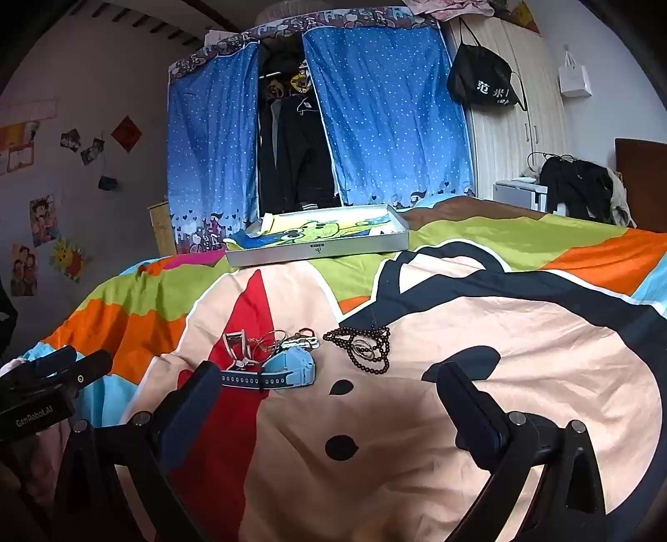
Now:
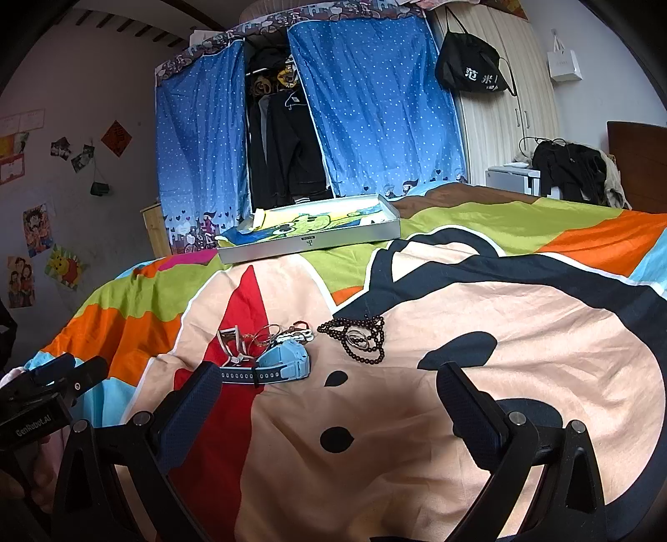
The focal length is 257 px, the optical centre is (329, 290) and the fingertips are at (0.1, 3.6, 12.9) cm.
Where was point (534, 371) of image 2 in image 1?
[536, 386]
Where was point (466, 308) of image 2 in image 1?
[471, 322]
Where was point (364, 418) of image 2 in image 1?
[368, 427]
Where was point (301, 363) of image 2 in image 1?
[307, 370]
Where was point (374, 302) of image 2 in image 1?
[381, 313]
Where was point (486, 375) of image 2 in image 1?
[489, 388]
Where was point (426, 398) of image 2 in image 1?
[430, 409]
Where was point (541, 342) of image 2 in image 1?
[543, 358]
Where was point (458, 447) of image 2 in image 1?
[460, 459]
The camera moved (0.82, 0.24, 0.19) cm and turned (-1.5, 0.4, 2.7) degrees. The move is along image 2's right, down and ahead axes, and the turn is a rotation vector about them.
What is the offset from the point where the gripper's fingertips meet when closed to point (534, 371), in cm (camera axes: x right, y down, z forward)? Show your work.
In image 1: (536, 386)
Lens distortion: too large to triangulate
Estimated depth ~ 17.9 cm
Right of the camera ~ 19.8 cm
Down from the camera ~ 7.8 cm
Offset = (right, down, depth) - fingertips = (19.8, 7.8, 17.9) - (0.1, 3.6, 12.9) = (19.7, 4.2, 5.0) cm
Is that point where the fingertips would close? no
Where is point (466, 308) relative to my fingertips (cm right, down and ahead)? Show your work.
In image 1: (471, 322)
Lens distortion: too large to triangulate
Estimated depth ~ 30.0 cm
Right of the camera ~ 17.8 cm
Down from the camera ~ 2.3 cm
Offset = (right, down, depth) - fingertips = (17.8, 2.3, 30.0) - (0.1, 3.6, 12.9) = (17.7, -1.3, 17.1) cm
Is that point where the fingertips would close? no
